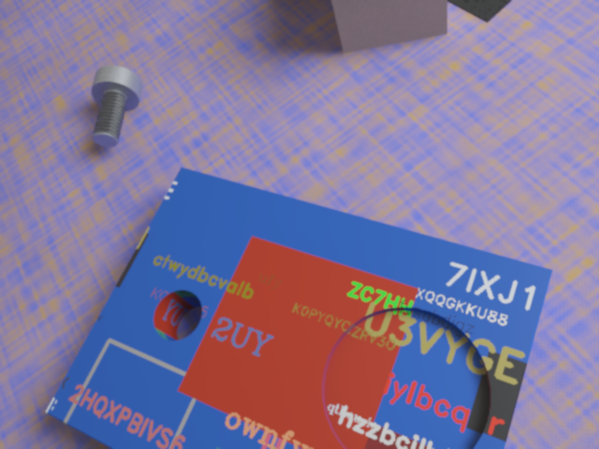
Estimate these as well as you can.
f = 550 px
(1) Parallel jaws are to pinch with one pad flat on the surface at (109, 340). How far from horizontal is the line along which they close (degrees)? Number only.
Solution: 90
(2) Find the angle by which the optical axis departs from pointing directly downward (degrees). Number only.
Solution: 29
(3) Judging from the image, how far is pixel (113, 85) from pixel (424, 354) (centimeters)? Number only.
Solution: 18.8
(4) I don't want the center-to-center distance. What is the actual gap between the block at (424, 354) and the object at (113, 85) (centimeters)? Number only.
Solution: 4.7
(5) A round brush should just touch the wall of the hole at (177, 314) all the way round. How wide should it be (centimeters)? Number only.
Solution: 1.9
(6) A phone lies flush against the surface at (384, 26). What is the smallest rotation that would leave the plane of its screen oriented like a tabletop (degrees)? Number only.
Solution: 90
